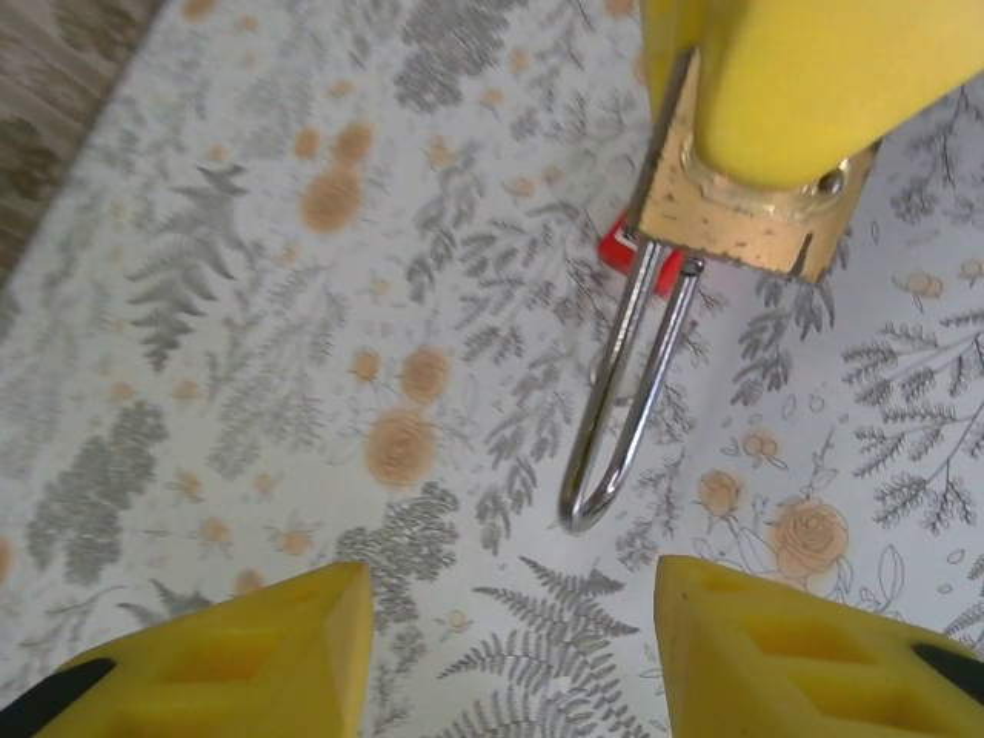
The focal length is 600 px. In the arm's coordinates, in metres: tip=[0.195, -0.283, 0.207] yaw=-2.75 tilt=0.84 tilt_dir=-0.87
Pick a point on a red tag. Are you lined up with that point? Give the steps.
Red tag: at (617, 249)
Going straight down, the gripper lands at: (649, 581)
Error right in the picture ≈ 0.002 m
Error up in the picture ≈ 0.152 m
Picture right, in the arm's axes = (cos(yaw), sin(yaw)) = (cos(-2.75), sin(-2.75)) = (-0.924, -0.382)
Picture up, in the arm's axes = (-sin(yaw), cos(yaw)) = (0.382, -0.924)
Move = error right × picture right + error up × picture up = 0.002 × (-0.924, -0.382) + 0.152 × (0.382, -0.924) = (0.056, -0.141) m
Goal = tip + move = (0.195, -0.283) + (0.056, -0.141) = (0.251, -0.424) m
Length of the move = √(0.056² + (-0.141)²) = 0.152 m
Lined up (within 0.02 m)? 0.152 ≥ 0.02, so no
